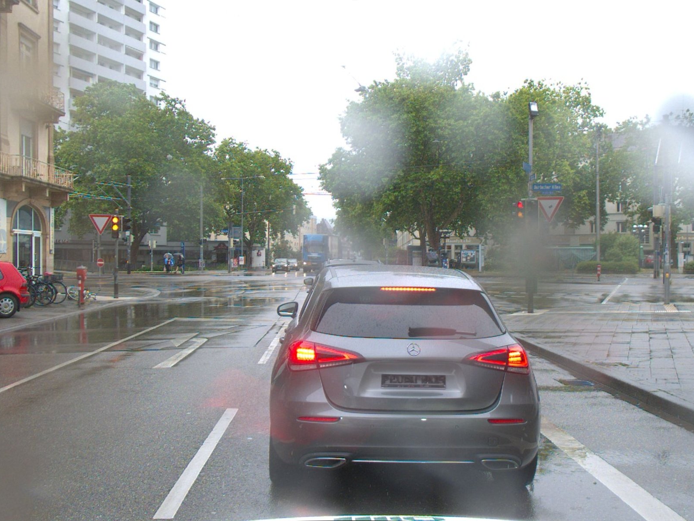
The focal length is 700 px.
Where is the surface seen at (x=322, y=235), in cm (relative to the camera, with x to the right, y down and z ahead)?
(-252, -246, 7374)

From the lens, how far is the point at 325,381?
4172 mm

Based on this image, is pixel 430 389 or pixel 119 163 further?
pixel 119 163

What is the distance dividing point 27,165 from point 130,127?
150ft

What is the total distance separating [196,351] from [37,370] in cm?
246

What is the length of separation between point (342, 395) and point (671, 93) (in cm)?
474

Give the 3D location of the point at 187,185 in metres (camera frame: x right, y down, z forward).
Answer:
(-18.16, -8.18, 79.73)

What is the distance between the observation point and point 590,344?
11.4m

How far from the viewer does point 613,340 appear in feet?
38.4

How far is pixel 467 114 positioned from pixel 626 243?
18.4 metres

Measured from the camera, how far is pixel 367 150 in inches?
2659

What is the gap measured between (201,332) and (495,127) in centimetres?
4905

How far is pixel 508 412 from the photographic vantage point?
4.13 metres

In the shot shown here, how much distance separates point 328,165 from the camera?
67.4 m

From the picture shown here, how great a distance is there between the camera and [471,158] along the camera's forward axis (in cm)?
6494

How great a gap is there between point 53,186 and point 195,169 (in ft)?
154

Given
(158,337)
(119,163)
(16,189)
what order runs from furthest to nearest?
1. (119,163)
2. (16,189)
3. (158,337)

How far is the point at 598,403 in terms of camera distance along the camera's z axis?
7.54 meters

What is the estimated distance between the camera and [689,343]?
1127 centimetres

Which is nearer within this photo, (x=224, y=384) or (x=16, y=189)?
(x=224, y=384)

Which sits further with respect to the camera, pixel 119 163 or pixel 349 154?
pixel 119 163

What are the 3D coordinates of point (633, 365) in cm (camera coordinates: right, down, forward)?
(385, 135, 941)

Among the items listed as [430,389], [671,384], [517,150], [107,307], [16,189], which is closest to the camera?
[430,389]
